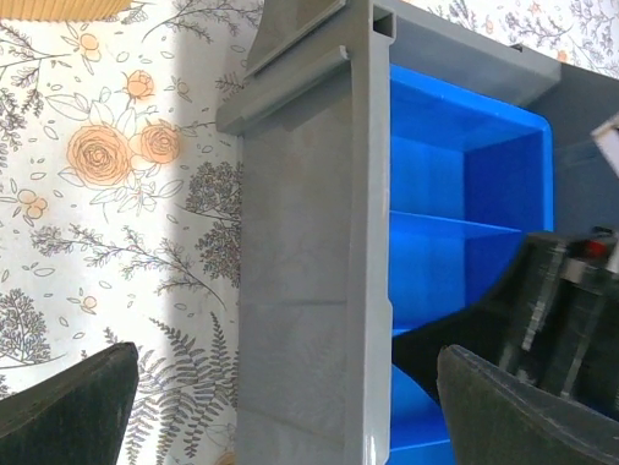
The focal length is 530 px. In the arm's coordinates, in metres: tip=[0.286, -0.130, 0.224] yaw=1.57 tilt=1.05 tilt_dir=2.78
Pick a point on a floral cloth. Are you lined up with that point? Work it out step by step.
Floral cloth: pixel (6, 165)
Spot straight below the gripper: (111, 337)
Gap right in the image ≈ -0.063 m
Gap up in the image ≈ 0.100 m
Image right, in the arm's axes = (cos(yaw), sin(yaw)) = (cos(1.57), sin(1.57)) = (0.001, 1.000)
Image up, in the arm's axes = (-sin(yaw), cos(yaw)) = (-1.000, 0.001)
Move = gap right · image right + gap up · image up = -0.063 · (0.001, 1.000) + 0.100 · (-1.000, 0.001) = (-0.100, -0.063) m
Goal = tip + move = (0.286, -0.130) + (-0.100, -0.063) = (0.186, -0.193) m
Distance to move = √((-0.100)² + (-0.063)²) = 0.118 m
Lined up (within 0.02 m)? 0.118 ≥ 0.02, so no
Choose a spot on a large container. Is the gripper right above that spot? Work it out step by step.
Large container: pixel (414, 125)
Spot straight below the gripper: (111, 337)
Gap right in the image ≈ 0.223 m
Gap up in the image ≈ 0.170 m
Image right, in the arm's axes = (cos(yaw), sin(yaw)) = (cos(1.57), sin(1.57)) = (0.001, 1.000)
Image up, in the arm's axes = (-sin(yaw), cos(yaw)) = (-1.000, 0.001)
Move = gap right · image right + gap up · image up = 0.223 · (0.001, 1.000) + 0.170 · (-1.000, 0.001) = (-0.170, 0.223) m
Goal = tip + move = (0.286, -0.130) + (-0.170, 0.223) = (0.116, 0.093) m
Distance to move = √((-0.170)² + 0.223²) = 0.280 m
Lined up (within 0.02 m)? 0.280 ≥ 0.02, so no
